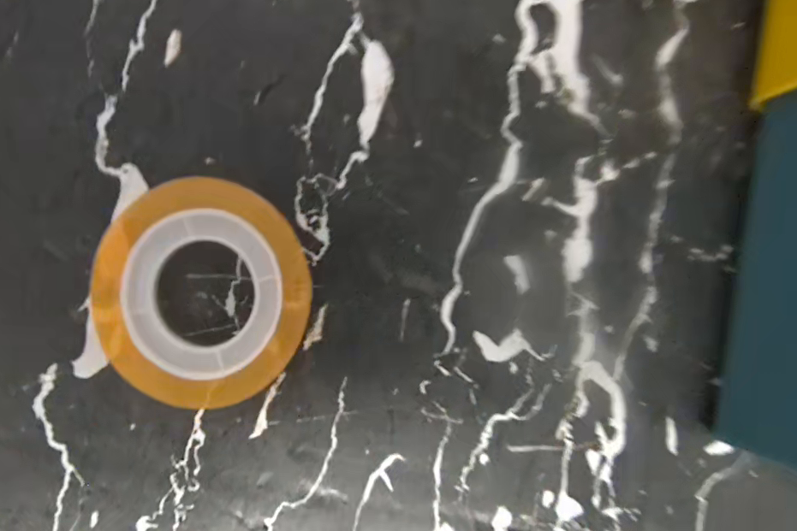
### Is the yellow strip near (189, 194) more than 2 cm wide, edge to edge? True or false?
True

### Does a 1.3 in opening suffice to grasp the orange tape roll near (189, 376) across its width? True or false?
False

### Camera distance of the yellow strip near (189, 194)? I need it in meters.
0.150 m

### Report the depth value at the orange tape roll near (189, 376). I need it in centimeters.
15.1 cm

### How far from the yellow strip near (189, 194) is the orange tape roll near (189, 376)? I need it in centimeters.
4.5 cm

